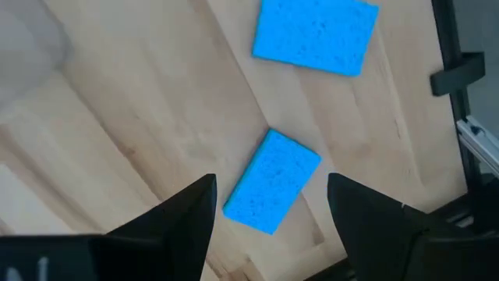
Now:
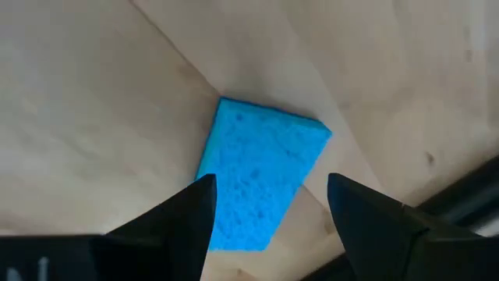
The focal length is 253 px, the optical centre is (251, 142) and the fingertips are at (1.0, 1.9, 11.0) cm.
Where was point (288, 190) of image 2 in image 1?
[294, 189]
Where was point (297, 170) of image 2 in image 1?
[301, 177]
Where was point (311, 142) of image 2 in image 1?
[310, 160]
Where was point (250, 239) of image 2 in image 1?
[266, 220]
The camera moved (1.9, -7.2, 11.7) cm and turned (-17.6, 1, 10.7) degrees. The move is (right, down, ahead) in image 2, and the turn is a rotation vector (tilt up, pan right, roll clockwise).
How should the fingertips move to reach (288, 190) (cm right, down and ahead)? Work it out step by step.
In image 1: (294, 189)
Lens distortion: small
Corrected for the turn = (294, 189) rotated by (17.6, -1, -10.7) degrees = (290, 103)
Disparity in y = 103 - 190 = -87 px
Pixels from centre = 103 - 142 = -39 px
Depth = (focal length * move down - pixels from centre * move ahead) / disparity = (253 * (-7.2) - (-39) * 11.7) / (-87) = (-1821.6 - (-456.3)) / (-87) = -1365.3 / (-87) = 15.7 cm
Right of the camera = (x - centre x) * depth / focal length = (288 - 251) * 15.7 / 253 = 2.3 cm
Down from the camera = (y - centre y) * depth / focal length = (190 - 142) * 15.7 / 253 = 3.0 cm
From the fingertips = (right, down, depth) - fingertips = (2.3, 3.0, 15.7) - (1.0, 1.9, 11.0) = (1.3, 1.1, 4.7) cm
Would closing now pinch that exact spot? no
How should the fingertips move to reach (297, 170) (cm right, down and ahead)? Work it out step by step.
In image 1: (301, 177)
Lens distortion: small
Corrected for the turn = (301, 177) rotated by (17.6, -1, -10.7) degrees = (295, 89)
Disparity in y = 89 - 170 = -81 px
Pixels from centre = 89 - 142 = -53 px
Depth = (focal length * move down - pixels from centre * move ahead) / disparity = (253 * (-7.2) - (-53) * 11.7) / (-81) = (-1821.6 - (-620.1)) / (-81) = -1201.5 / (-81) = 14.8 cm
Right of the camera = (x - centre x) * depth / focal length = (297 - 251) * 14.8 / 253 = 2.7 cm
Down from the camera = (y - centre y) * depth / focal length = (170 - 142) * 14.8 / 253 = 1.6 cm
From the fingertips = (right, down, depth) - fingertips = (2.7, 1.6, 14.8) - (1.0, 1.9, 11.0) = (1.7, -0.3, 3.8) cm
Would closing now pinch that exact spot? no
